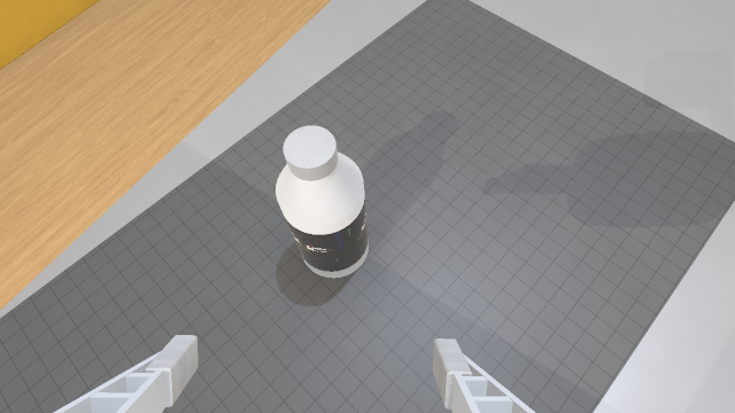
- What is the Euclidean distance from the gripper fingertips to the bottle? Answer in a sentence.
- From the fingertips, the distance to the bottle comes to 14.1 centimetres.
- How far away from the fingertips is point (92,280)? Answer in a sentence.
- From the end effector fingertips to point (92,280) it is 31.6 centimetres.
- How far should the fingers shift up or down, in the wrist frame, to be in line with point (334,226)? Answer in a sentence.
- In the end effector frame, the vertical misalignment between the approach axis and point (334,226) is 0.6 centimetres up.
- how far till the fingertips are even with point (334,226)
Answer in a sentence.
- Ignoring sideways offset, point (334,226) is ahead of the fingertips along the approach axis by 14.9 centimetres.
- Distance and direction, both horizontal and vertical, from the gripper's aim to point (371,355)? Answer in a sentence.
- In the wrist camera view, aligning the jaws with point (371,355) takes a move of 2.3 centimetres right and 9.9 centimetres down.
- how far forward must the claw go to be level with point (371,355)
Answer in a sentence.
- The remaining forward travel before the fingers are even with point (371,355) is 18.1 centimetres.
